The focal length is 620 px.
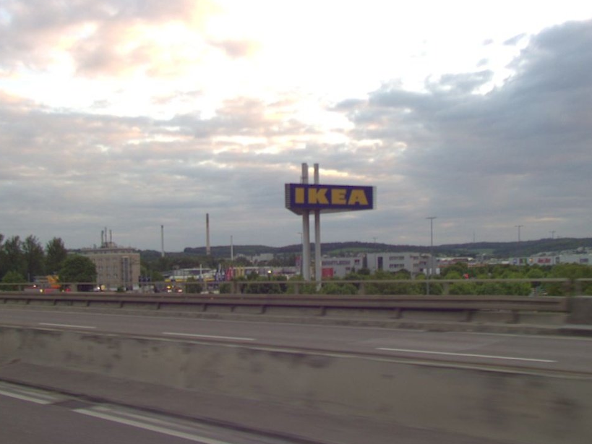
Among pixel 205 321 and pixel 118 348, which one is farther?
pixel 205 321

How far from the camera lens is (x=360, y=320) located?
16.1 meters

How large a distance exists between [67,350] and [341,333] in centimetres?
686

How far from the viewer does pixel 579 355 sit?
970 centimetres

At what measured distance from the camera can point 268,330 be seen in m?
15.2

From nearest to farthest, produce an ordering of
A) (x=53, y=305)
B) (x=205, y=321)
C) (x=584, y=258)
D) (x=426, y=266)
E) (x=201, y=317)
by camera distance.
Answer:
(x=205, y=321), (x=201, y=317), (x=53, y=305), (x=584, y=258), (x=426, y=266)

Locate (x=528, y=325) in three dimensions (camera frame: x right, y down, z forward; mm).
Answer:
(5029, 2205, 13569)

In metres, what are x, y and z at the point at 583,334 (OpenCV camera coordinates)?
(5.86, 2.25, 12.88)

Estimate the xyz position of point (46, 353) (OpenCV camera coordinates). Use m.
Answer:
(-3.94, 2.01, 9.43)

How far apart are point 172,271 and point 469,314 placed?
2280 inches

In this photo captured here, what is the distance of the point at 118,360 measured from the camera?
826 cm

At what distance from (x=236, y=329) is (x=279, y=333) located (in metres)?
1.45

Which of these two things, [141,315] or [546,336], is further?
[141,315]

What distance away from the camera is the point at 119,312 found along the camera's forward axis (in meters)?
22.7

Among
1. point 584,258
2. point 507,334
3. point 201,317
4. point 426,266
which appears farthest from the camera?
point 426,266

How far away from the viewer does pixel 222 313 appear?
19.6 m

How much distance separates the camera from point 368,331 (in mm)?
14440

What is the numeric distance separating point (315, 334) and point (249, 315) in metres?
5.46

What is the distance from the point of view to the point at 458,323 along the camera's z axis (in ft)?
47.6

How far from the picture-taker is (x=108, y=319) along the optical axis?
67.7 ft

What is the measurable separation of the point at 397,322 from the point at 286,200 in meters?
65.1

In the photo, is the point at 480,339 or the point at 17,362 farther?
the point at 480,339

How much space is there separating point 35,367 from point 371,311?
9624 mm
